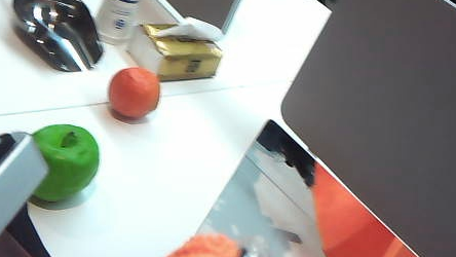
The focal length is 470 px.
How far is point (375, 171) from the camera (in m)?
0.708
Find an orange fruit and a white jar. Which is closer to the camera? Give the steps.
Orange fruit: pixel (134, 89), depth ≈ 64.8 cm
White jar: pixel (116, 17), depth ≈ 81.2 cm
Comparison: 64.8 < 81.2
Answer: orange fruit
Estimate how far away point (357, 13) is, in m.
0.708
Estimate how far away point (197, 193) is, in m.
0.621
